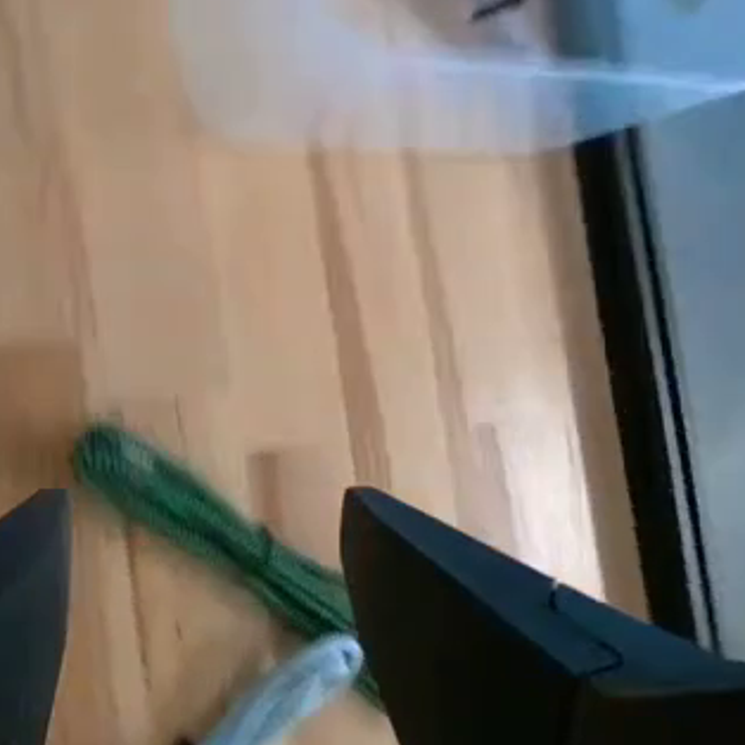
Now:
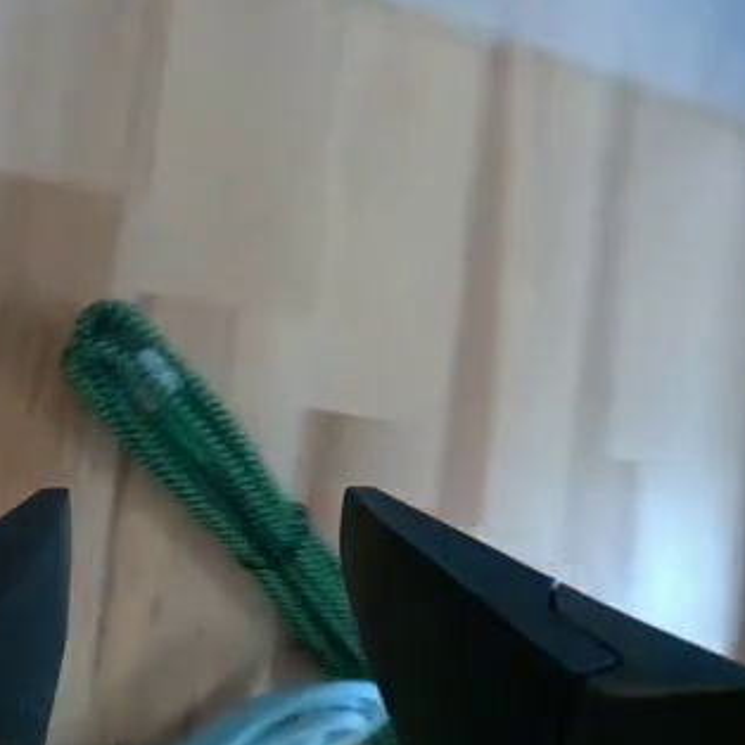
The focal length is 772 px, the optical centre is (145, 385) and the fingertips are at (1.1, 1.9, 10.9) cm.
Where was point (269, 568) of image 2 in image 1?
[252, 577]
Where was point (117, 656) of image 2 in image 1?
[159, 672]
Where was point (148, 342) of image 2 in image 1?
[128, 441]
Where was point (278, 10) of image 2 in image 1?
[155, 174]
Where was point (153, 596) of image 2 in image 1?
[174, 622]
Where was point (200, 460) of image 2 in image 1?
[181, 513]
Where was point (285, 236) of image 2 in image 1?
[200, 334]
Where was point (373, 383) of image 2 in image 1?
[290, 421]
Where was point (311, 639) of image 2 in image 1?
[295, 619]
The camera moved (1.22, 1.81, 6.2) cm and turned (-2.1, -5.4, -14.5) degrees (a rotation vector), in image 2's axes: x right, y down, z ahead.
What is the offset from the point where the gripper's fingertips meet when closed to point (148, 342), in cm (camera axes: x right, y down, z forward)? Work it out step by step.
Same point in image 1: (128, 441)
Lens distortion: small
Corrected for the turn = (128, 441) rotated by (2.1, 5.4, 14.5) degrees = (190, 416)
Disparity in y = 416 − 342 = 74 px
Pixels from centre = 416 − 385 = 31 px
Depth = (focal length × move down − pixels from centre × move ahead) / disparity = (772 × 1.81 − 31 × 6.2) / 74 = (1397.32 − 192.2) / 74 = 1205.12 / 74 = 16.3 cm
Right of the camera = (x − centre x) × depth / focal length = (148 − 145) × 16.3 / 772 = 0.1 cm
Down from the camera = (y − centre y) × depth / focal length = (342 − 385) × 16.3 / 772 = -0.9 cm
Offset = (right, down, depth) − fingertips = (0.1, -0.9, 16.3) − (1.1, 1.9, 10.9) = (-1.0, -2.8, 5.4) cm
Would the fingertips close on that exact spot? no
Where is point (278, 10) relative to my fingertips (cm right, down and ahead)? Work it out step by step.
Same point in image 1: (155, 174)
Lens distortion: small
Corrected for the turn = (155, 174) rotated by (2.1, 5.4, 14.5) degrees = (285, 160)
Disparity in y = 160 − 10 = 150 px
Pixels from centre = 160 − 385 = -225 px
Depth = (focal length × move down − pixels from centre × move ahead) / disparity = (772 × 1.81 − (-225) × 6.2) / 150 = (1397.32 − (-1395)) / 150 = 2792.32 / 150 = 18.6 cm
Right of the camera = (x − centre x) × depth / focal length = (278 − 145) × 18.6 / 772 = 3.2 cm
Down from the camera = (y − centre y) × depth / focal length = (10 − 385) × 18.6 / 772 = -9.0 cm
Offset = (right, down, depth) − fingertips = (3.2, -9.0, 18.6) − (1.1, 1.9, 10.9) = (2.1, -10.9, 7.7) cm
Would the fingertips close on that exact spot? no
